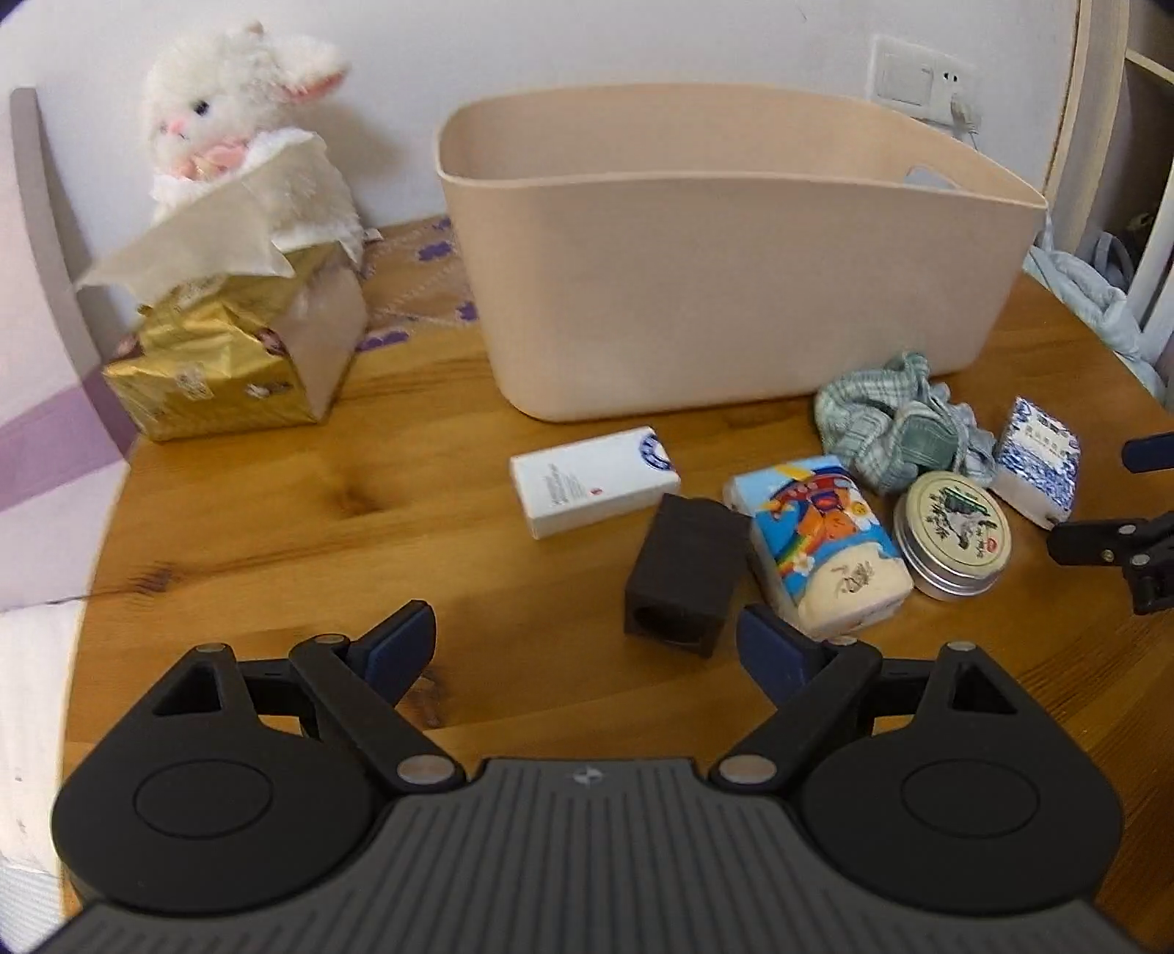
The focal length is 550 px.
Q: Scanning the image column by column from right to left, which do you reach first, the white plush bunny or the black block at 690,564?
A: the black block
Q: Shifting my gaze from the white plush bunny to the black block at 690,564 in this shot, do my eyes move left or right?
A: right
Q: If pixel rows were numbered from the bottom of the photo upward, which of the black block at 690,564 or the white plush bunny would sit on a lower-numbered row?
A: the black block
